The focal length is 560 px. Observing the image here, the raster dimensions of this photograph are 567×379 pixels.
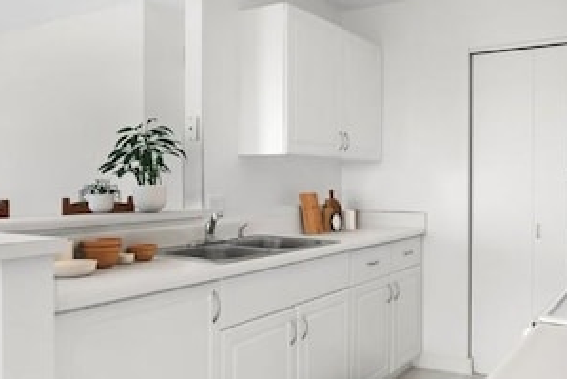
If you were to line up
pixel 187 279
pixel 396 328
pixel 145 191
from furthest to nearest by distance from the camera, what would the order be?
pixel 396 328 > pixel 145 191 > pixel 187 279

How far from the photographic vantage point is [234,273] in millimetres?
2034

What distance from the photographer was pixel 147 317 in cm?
174

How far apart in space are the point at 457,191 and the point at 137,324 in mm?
2297

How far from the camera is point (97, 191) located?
96.2 inches

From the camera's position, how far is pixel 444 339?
3.44 metres

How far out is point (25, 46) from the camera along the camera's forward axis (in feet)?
15.9

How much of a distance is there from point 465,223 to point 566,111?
891 millimetres

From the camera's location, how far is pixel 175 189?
4078 millimetres

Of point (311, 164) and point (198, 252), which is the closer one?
point (198, 252)

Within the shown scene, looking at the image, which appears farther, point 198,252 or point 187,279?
point 198,252

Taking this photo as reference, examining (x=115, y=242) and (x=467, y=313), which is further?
(x=467, y=313)

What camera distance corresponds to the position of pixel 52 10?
4.33m

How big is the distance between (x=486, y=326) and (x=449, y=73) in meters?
1.60

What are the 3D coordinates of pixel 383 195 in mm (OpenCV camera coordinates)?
(687, 40, 3708)

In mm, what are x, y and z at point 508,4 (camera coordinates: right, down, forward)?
(1352, -1101, 3190)

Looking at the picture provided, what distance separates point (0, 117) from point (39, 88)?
56 cm

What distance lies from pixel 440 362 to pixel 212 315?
2.04 meters

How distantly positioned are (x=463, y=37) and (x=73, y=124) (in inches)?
116

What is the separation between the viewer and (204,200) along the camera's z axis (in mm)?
2862

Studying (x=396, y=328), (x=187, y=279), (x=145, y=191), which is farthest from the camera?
(x=396, y=328)

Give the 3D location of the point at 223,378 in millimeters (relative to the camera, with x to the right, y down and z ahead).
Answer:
(-198, 664, 2008)

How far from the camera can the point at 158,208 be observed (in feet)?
8.47
